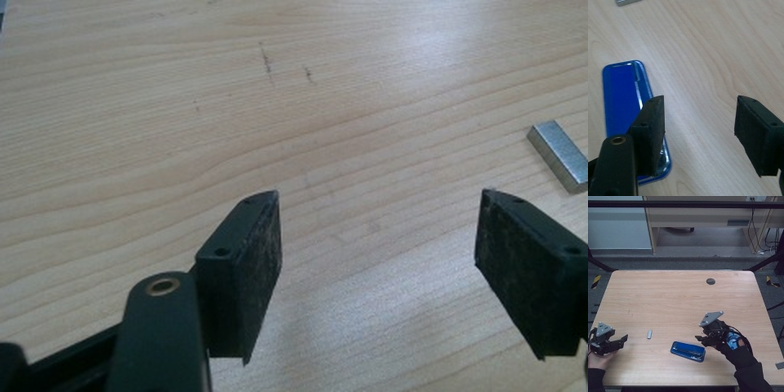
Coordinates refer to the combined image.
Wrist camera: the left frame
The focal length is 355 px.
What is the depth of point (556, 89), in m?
0.20
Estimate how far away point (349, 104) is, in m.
0.19
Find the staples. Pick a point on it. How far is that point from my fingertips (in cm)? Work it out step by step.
Where the fingertips would meet: pixel (375, 216), depth ≈ 11.2 cm
Staples: pixel (562, 155), depth ≈ 16.1 cm
Ahead = object depth − fingertip depth = 16.1 − 11.2 = 4.9 cm
Right of the fingertips ≈ 9.1 cm
Down from the fingertips ≈ -2.5 cm
Distance = √(ahead² + right² + down²) = √(4.9² + 9.1² + (-2.5)²) = 10.6 cm
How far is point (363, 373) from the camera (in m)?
0.12
